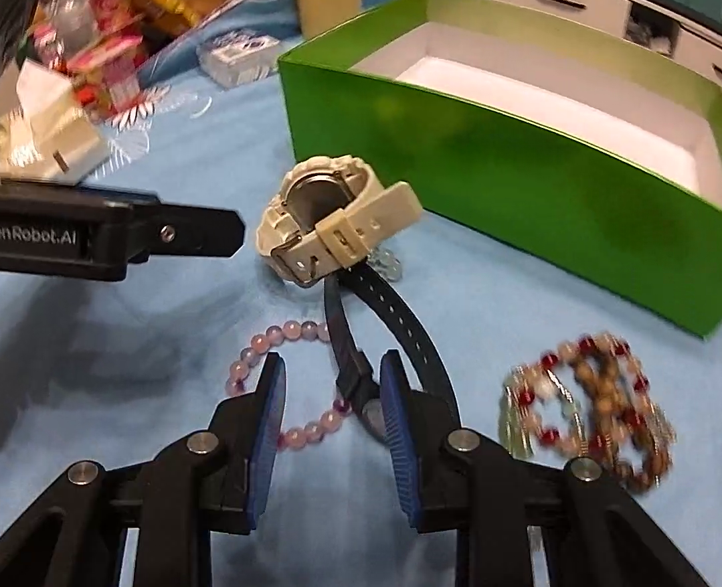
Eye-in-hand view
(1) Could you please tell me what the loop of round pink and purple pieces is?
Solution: A beaded bracelet
(2) Along the viewing direction, how far away is the green box near (543, 158)? No need to be exact. Don't use digits.
Solution: Six inches.
(3) Estimate the distance from the camera to the black watch near (376, 319). No need to be exact. Don't use digits.
Solution: Seven inches.
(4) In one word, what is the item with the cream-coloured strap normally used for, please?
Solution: Timekeeping
(5) For this image, determine the depth of pixel (294, 217). No need to be exact. Don't use digits.
Solution: Eight inches.
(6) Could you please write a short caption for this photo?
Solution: Robot gripper over assorted wrist accessories
